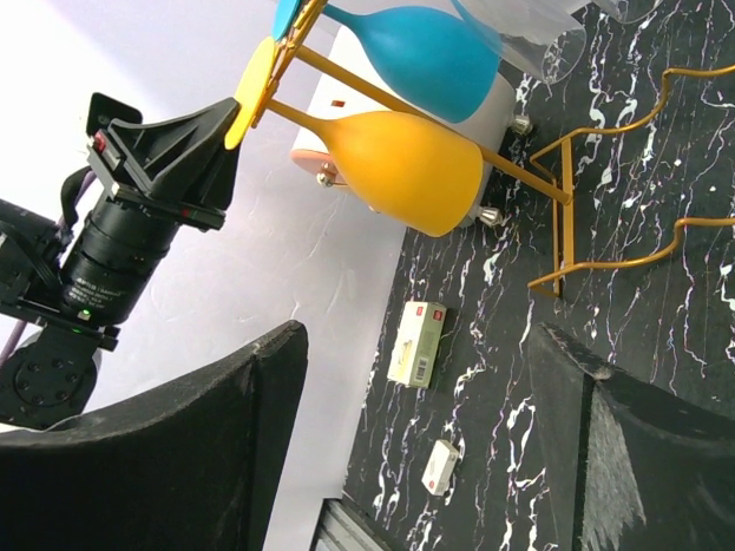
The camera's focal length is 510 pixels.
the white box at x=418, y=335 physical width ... 0.059 meters
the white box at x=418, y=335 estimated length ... 0.112 meters
